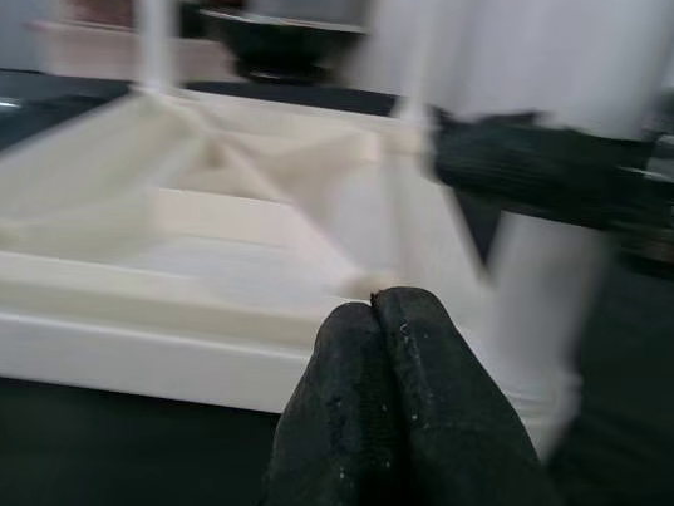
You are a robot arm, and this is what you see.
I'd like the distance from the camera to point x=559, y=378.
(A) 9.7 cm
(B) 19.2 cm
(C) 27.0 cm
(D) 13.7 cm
(B) 19.2 cm
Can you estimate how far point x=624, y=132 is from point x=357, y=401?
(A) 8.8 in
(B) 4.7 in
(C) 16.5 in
(B) 4.7 in
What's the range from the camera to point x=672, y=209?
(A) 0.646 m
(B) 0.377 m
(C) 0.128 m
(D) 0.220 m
(C) 0.128 m
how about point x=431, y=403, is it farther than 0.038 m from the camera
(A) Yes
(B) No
(A) Yes
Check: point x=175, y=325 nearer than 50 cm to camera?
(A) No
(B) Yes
(B) Yes
